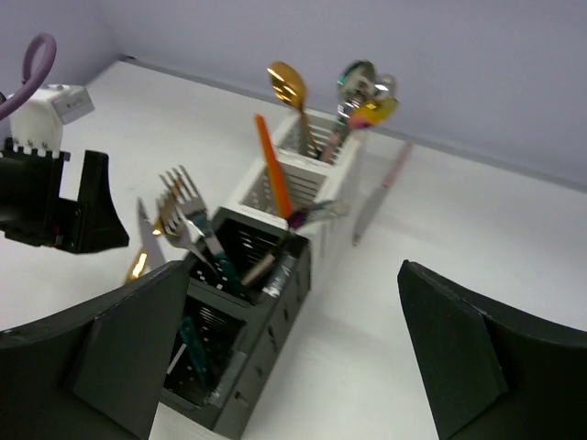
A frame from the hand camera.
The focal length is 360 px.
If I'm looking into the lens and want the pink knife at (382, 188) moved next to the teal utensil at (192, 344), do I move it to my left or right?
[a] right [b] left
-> a
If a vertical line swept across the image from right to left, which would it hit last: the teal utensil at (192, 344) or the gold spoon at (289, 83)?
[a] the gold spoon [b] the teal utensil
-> b
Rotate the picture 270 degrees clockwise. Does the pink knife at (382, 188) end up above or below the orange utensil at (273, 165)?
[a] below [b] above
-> b
